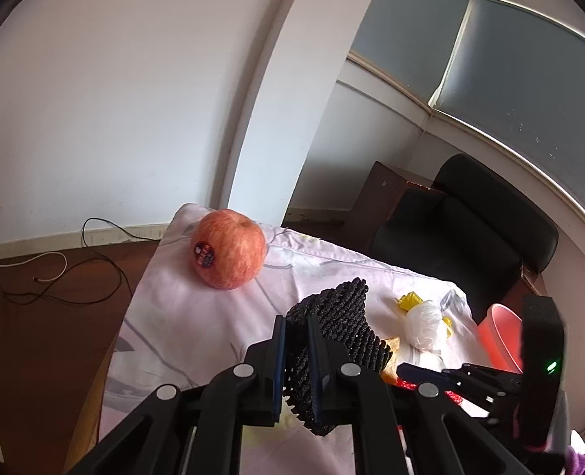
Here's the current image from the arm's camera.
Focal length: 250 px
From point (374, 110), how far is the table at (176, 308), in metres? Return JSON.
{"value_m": 1.399}

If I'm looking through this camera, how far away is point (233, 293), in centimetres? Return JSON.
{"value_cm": 25.7}

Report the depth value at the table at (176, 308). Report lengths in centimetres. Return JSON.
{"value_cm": 21.3}

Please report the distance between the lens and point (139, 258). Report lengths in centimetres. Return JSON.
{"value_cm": 85.2}

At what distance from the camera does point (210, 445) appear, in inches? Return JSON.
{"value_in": 1.7}

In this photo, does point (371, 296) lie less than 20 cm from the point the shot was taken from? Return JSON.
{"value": false}

